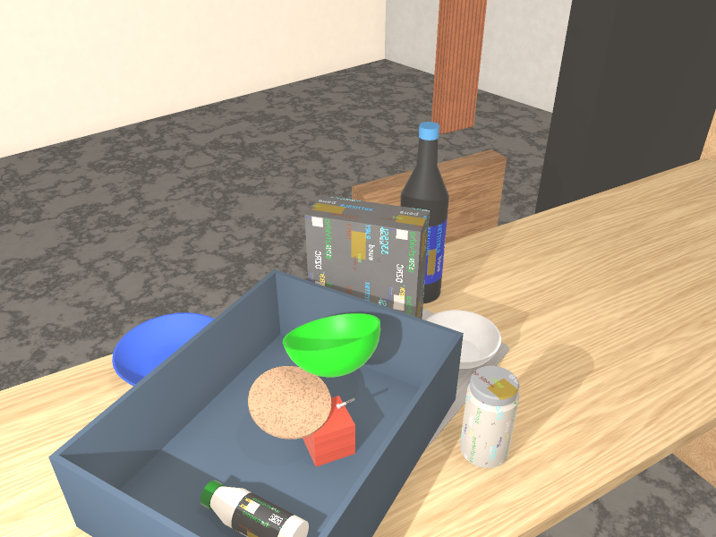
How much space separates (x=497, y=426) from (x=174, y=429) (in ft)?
1.348

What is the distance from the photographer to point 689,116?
1.707m

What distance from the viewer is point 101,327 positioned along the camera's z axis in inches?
95.72

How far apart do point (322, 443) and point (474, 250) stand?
0.574 m

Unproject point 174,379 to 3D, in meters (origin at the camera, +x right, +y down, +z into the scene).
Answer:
(-0.230, 0.138, 0.807)

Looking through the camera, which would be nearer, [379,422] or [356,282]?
[379,422]

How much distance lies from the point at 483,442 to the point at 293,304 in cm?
34.9

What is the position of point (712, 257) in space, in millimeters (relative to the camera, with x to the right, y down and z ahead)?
(665, -21, 1207)

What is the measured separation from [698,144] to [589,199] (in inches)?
24.73

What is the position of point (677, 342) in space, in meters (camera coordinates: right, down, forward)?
(0.498, 0.115, 1.005)

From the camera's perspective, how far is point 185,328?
100.3 centimetres

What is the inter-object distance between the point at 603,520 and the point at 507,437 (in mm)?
1188

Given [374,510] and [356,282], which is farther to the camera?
[356,282]

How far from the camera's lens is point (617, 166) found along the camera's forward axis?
65.02 inches

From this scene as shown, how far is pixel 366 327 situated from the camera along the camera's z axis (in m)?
0.869

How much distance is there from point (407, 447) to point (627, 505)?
132.2 cm

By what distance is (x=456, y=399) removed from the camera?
90.1 cm

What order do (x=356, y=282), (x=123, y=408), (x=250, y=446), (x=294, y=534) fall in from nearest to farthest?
(x=294, y=534), (x=123, y=408), (x=250, y=446), (x=356, y=282)

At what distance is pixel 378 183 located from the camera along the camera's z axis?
2.495 metres

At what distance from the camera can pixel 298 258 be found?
282.6cm

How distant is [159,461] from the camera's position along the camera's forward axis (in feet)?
2.654

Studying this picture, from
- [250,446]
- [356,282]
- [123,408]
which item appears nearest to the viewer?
[123,408]
